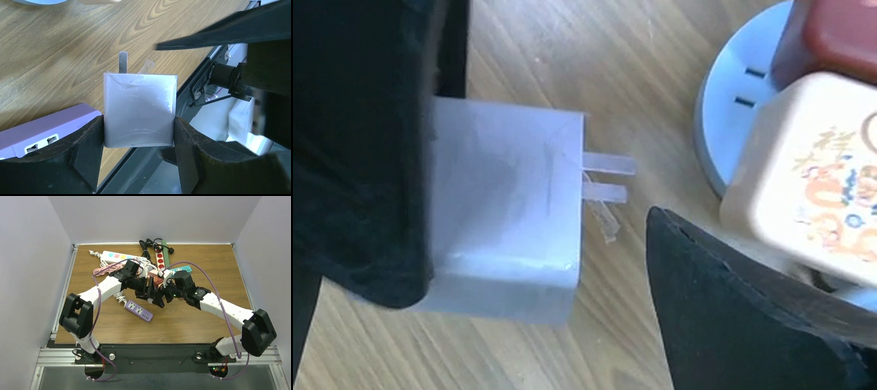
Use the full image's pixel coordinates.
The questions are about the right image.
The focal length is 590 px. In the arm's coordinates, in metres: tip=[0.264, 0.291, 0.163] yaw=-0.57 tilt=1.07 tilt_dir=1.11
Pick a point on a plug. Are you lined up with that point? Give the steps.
Plug: pixel (509, 205)
Going straight down, the gripper lands at: (484, 225)
Gap right in the picture ≈ 0.008 m
Gap up in the picture ≈ 0.004 m
Picture right, in the arm's axes = (cos(yaw), sin(yaw)) = (cos(-0.57), sin(-0.57)) = (0.842, -0.540)
Picture up, in the arm's axes = (-sin(yaw), cos(yaw)) = (0.540, 0.842)
Move = gap right × picture right + gap up × picture up = 0.008 × (0.842, -0.540) + 0.004 × (0.540, 0.842) = (0.009, -0.001) m
Goal = tip + move = (0.264, 0.291) + (0.009, -0.001) = (0.273, 0.290) m
Distance to move = √(0.009² + (-0.001)²) = 0.009 m
Lined up (within 0.02 m)? 0.009 < 0.02, so yes
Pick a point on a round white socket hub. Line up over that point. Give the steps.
Round white socket hub: pixel (728, 108)
Going straight down, the gripper lands at: (484, 225)
Gap right in the picture ≈ 0.078 m
Gap up in the picture ≈ 0.050 m
Picture right, in the arm's axes = (cos(yaw), sin(yaw)) = (cos(-0.57), sin(-0.57)) = (0.842, -0.540)
Picture up, in the arm's axes = (-sin(yaw), cos(yaw)) = (0.540, 0.842)
Move = gap right × picture right + gap up × picture up = 0.078 × (0.842, -0.540) + 0.050 × (0.540, 0.842) = (0.093, 0.000) m
Goal = tip + move = (0.264, 0.291) + (0.093, 0.000) = (0.357, 0.291) m
Distance to move = √(0.093² + 0.000²) = 0.093 m
Lined up already (within 0.02 m)? 0.093 ≥ 0.02, so no
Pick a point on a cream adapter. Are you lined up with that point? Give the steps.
Cream adapter: pixel (853, 182)
Going straight down, the gripper lands at: (484, 225)
Gap right in the picture ≈ 0.103 m
Gap up in the picture ≈ 0.012 m
Picture right, in the arm's axes = (cos(yaw), sin(yaw)) = (cos(-0.57), sin(-0.57)) = (0.842, -0.540)
Picture up, in the arm's axes = (-sin(yaw), cos(yaw)) = (0.540, 0.842)
Move = gap right × picture right + gap up × picture up = 0.103 × (0.842, -0.540) + 0.012 × (0.540, 0.842) = (0.093, -0.046) m
Goal = tip + move = (0.264, 0.291) + (0.093, -0.046) = (0.357, 0.245) m
Distance to move = √(0.093² + (-0.046)²) = 0.104 m
Lined up (within 0.02 m)? 0.104 ≥ 0.02, so no
